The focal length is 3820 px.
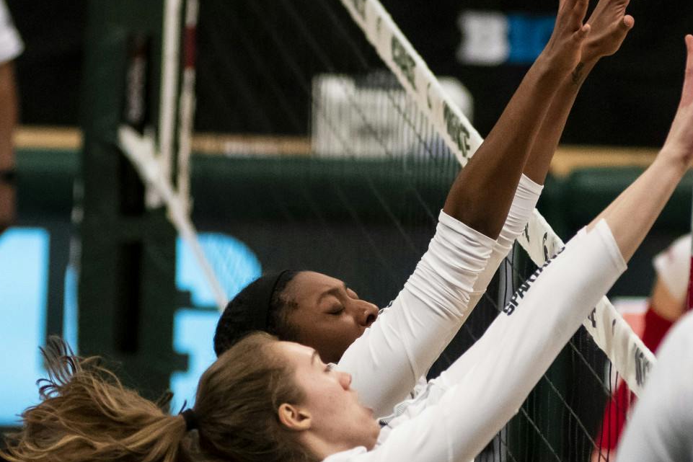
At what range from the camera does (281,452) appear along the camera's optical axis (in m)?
5.87

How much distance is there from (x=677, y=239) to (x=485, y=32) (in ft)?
12.3

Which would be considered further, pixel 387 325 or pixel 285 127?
pixel 285 127

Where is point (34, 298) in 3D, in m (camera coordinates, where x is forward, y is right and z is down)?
(15.09, -1.23, 0.26)

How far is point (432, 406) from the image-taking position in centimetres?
551

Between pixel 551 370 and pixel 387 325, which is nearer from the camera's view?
pixel 387 325

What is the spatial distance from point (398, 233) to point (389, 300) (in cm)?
234

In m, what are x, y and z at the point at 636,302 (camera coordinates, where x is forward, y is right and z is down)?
(14.72, 1.12, 0.28)

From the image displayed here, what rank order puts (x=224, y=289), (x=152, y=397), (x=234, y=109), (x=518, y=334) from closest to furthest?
(x=518, y=334), (x=152, y=397), (x=224, y=289), (x=234, y=109)

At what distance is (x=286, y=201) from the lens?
13.5 m

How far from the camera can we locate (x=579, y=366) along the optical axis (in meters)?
10.3

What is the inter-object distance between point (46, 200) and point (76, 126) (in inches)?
133

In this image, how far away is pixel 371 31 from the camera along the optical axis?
819 centimetres

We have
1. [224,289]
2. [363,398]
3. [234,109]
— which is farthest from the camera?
[234,109]

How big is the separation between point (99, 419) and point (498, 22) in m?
12.3

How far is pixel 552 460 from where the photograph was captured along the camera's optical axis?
481 inches

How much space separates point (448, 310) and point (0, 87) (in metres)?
7.92

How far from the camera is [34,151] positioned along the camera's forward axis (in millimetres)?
15365

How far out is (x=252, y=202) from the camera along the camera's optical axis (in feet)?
45.0

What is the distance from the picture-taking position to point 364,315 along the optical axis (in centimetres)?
660

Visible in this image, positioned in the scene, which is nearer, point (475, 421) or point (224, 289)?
point (475, 421)

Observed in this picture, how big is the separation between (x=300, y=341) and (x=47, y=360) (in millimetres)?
530

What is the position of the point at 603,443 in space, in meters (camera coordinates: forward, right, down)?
(6.70, 0.45, 0.37)
